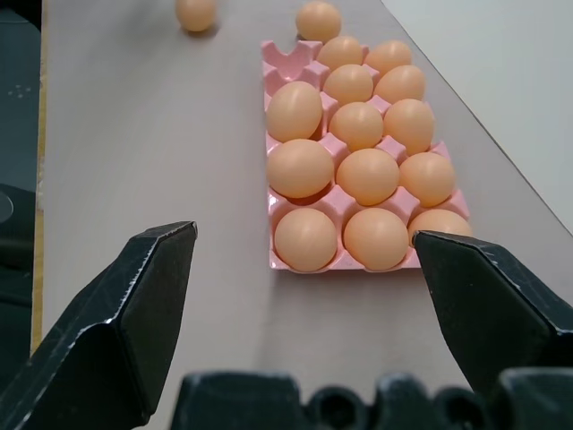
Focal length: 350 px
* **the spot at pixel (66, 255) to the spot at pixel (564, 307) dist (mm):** 257
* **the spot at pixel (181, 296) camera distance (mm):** 89
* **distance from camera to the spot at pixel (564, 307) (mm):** 61
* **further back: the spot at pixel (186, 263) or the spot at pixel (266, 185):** spot at pixel (266, 185)
